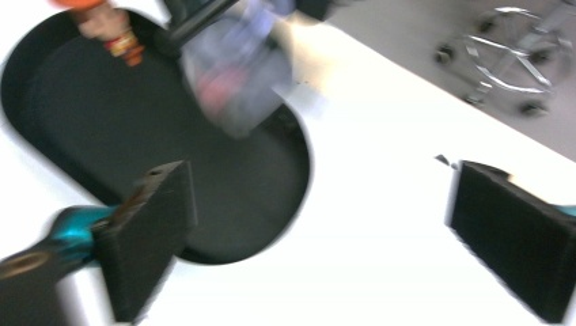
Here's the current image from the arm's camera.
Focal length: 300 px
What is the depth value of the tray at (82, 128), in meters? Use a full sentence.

From the look of it, the tray at (82, 128) is 0.270 metres from the camera.

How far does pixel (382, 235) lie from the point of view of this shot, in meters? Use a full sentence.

Seen from the camera, pixel (382, 235) lies at a depth of 0.246 metres.

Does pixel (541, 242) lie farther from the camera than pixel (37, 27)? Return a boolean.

False

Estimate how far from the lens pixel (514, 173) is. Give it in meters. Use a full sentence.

Looking through the camera, pixel (514, 173) is about 0.285 metres away.

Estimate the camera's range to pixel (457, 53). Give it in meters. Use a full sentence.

The z-distance from the camera to pixel (457, 53) is 1.068 metres.

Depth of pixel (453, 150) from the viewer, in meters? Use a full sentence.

The camera is separated from pixel (453, 150) by 0.291 metres.

